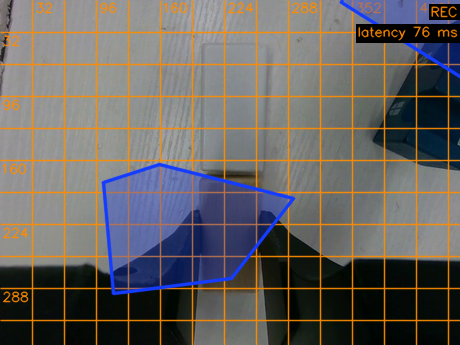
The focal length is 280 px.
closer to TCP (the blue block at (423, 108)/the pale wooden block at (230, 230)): the pale wooden block
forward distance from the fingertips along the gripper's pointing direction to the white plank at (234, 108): 28 millimetres
